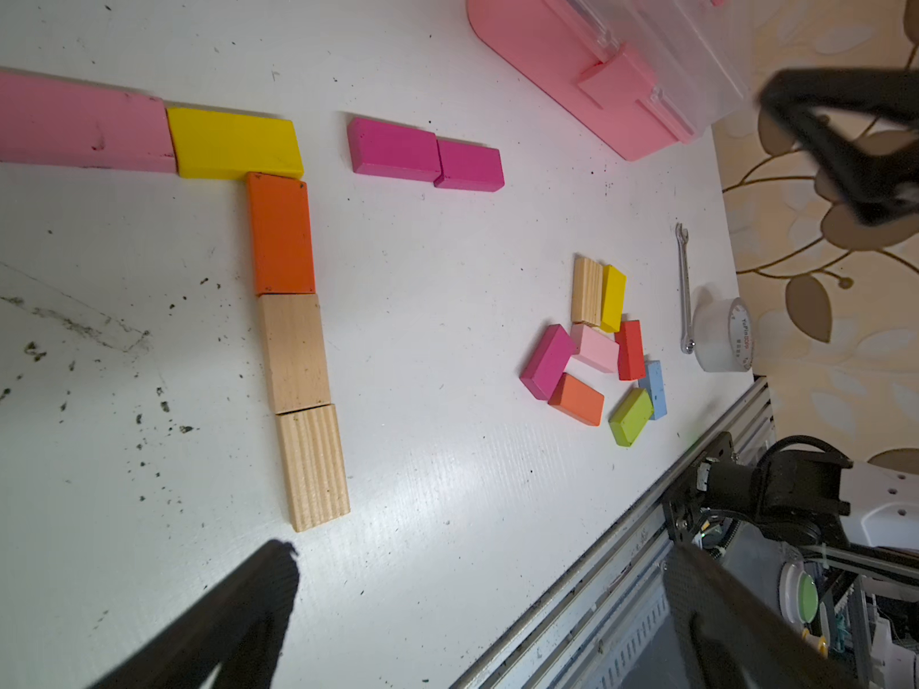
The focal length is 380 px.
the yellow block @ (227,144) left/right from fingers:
0.131 m to the left.
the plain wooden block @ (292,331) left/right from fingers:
0.104 m to the left.
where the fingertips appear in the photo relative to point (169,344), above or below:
Below.
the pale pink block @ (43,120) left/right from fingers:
0.180 m to the left.
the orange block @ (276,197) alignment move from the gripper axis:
0.112 m to the left, 0.060 m up.
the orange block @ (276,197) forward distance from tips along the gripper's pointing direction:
0.157 m.
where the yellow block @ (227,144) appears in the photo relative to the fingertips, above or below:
Above.
